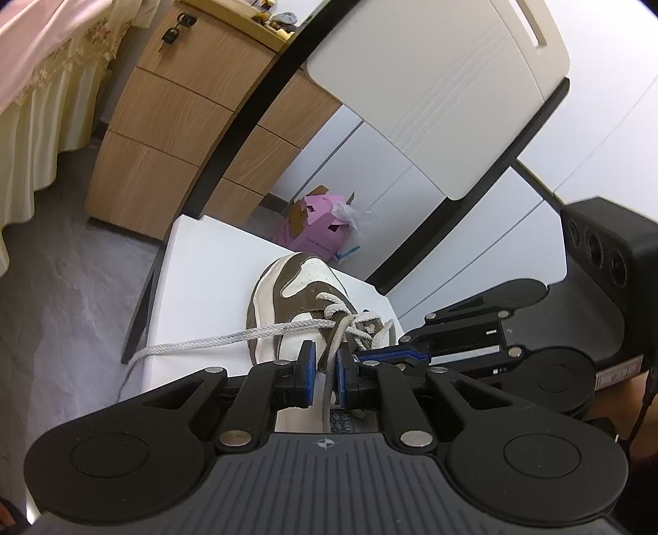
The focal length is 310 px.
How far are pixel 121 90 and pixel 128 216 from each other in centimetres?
50.1

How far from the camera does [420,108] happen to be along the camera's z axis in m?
0.30

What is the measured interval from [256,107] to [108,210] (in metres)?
0.56

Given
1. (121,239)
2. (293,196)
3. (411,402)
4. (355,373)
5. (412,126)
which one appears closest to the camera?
(411,402)

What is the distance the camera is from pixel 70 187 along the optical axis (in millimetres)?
611

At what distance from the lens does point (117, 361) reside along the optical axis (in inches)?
19.53

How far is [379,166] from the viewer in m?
0.92

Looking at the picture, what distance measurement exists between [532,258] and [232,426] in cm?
62.6

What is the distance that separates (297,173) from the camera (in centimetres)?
117.6

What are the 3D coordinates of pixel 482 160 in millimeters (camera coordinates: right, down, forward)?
(221, -161, 373)

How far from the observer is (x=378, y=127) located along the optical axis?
307 millimetres

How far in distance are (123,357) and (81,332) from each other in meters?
0.11

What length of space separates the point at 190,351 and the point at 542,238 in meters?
0.62

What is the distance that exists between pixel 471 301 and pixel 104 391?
607 mm

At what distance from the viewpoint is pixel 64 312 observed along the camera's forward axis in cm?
45.8

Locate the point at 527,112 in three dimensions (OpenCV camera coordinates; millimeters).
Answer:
(296, -238, 331)

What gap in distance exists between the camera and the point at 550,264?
479mm

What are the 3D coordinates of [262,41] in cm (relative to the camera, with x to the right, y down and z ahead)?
(-11.1, -41.2, 42.0)

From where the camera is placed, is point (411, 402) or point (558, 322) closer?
point (411, 402)

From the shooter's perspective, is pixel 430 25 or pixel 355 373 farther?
pixel 430 25

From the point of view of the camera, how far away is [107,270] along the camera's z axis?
0.59 meters

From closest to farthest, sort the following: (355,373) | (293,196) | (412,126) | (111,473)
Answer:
(111,473)
(355,373)
(412,126)
(293,196)

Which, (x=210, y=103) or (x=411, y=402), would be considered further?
(x=210, y=103)
